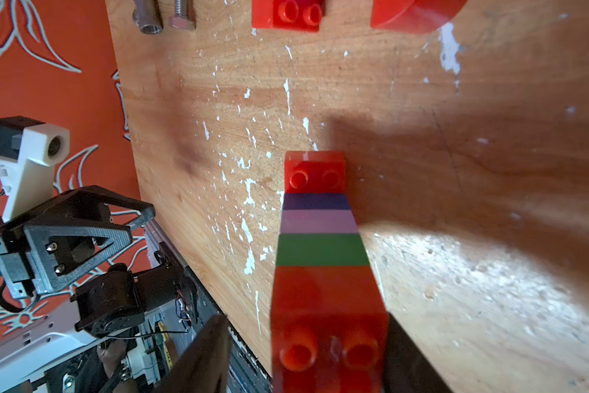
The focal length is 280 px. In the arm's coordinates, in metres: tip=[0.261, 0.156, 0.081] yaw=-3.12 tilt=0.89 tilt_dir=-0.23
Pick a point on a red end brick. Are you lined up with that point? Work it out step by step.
Red end brick: pixel (324, 340)
Going straight down, the gripper lands at: (411, 254)
Offset right in the picture ~ 0.016 m (as if seen from straight overhead; perspective puts the point's pixel left of the landing spot)
Offset up in the picture ~ 0.012 m (as if seen from straight overhead; perspective puts the point's pixel below the landing spot)
Picture right, in the arm's axes = (cos(yaw), sin(yaw)) = (cos(-3.12), sin(-3.12)) = (-1.000, -0.022)
Picture up, in the arm's axes = (-sin(yaw), cos(yaw)) = (0.022, -1.000)
Move = offset right * picture right + offset up * picture up = 0.016 * (-1.000, -0.022) + 0.012 * (0.022, -1.000) = (-0.016, -0.012) m
Goal = tip + move = (0.261, 0.156) + (-0.016, -0.012) = (0.245, 0.144) m
Length of the move = sqrt((-0.016)**2 + (-0.012)**2) = 0.02000 m
Lined up (within 0.02 m)? 0.02000 >= 0.02, so no
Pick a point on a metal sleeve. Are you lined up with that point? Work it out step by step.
Metal sleeve: pixel (146, 9)
Going straight down, the gripper lands at: (411, 254)
Offset right in the picture ~ -0.349 m
Offset up in the picture ~ 0.156 m
Picture right, in the arm's axes = (cos(yaw), sin(yaw)) = (cos(-3.12), sin(-3.12)) = (-1.000, -0.022)
Picture up, in the arm's axes = (-sin(yaw), cos(yaw)) = (0.022, -1.000)
Move = offset right * picture right + offset up * picture up = -0.349 * (-1.000, -0.022) + 0.156 * (0.022, -1.000) = (0.352, -0.148) m
Goal = tip + move = (0.261, 0.156) + (0.352, -0.148) = (0.613, 0.008) m
Length of the move = sqrt(0.352**2 + (-0.148)**2) = 0.382 m
Lined up (within 0.02 m)? 0.382 >= 0.02, so no
